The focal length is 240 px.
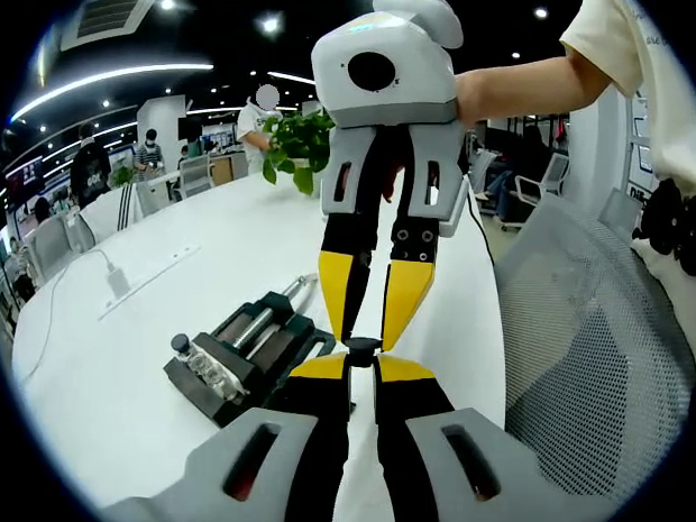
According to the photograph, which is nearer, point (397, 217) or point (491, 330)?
point (397, 217)

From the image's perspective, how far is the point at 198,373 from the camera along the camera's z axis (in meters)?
0.155

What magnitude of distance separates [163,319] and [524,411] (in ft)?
1.528

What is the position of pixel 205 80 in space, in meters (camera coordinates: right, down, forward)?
(-3.240, -3.995, 3.438)

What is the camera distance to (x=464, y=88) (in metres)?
0.128

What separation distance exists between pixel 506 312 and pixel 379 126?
0.953 feet

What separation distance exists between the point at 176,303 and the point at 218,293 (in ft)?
0.249

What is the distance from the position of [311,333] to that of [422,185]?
0.629ft

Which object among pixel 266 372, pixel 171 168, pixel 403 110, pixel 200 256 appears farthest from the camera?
pixel 171 168

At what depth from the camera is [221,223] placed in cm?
59.0

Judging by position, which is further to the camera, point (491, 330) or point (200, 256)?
point (200, 256)

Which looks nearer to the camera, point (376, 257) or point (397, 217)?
point (397, 217)

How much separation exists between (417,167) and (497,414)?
0.220 metres

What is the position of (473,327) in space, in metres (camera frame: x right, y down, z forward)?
(0.151, 0.082, 0.253)

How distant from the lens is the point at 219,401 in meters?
0.138

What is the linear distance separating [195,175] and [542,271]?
3489 millimetres

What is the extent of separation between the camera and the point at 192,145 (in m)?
2.850

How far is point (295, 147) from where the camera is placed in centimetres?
64.2

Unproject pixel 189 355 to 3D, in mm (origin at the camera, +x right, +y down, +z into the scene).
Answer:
(-140, 84, 163)

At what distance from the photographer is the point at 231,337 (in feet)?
0.726

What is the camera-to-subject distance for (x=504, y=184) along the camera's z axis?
2.114 m

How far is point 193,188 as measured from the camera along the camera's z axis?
2.610 metres

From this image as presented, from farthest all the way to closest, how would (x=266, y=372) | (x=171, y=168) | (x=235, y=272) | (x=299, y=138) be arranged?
(x=171, y=168) → (x=299, y=138) → (x=235, y=272) → (x=266, y=372)
